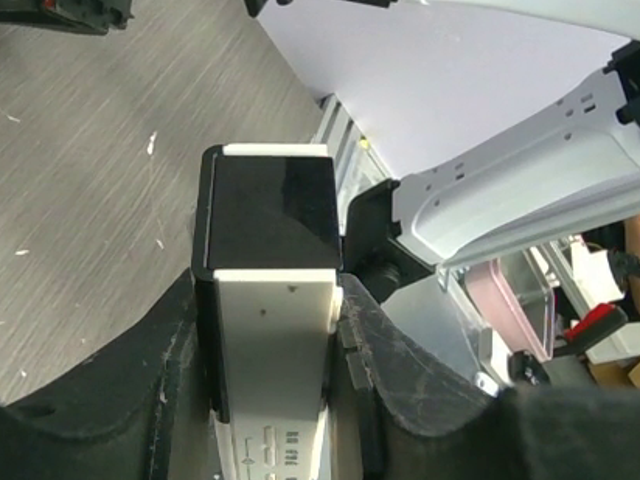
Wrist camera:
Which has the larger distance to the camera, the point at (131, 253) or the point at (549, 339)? point at (549, 339)
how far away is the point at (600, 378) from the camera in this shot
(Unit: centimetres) 473.8
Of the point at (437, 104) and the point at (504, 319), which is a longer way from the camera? point at (504, 319)
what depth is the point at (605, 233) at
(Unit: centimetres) 161.2
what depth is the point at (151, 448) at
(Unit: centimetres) 7.3
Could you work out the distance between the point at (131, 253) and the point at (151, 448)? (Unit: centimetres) 44.5
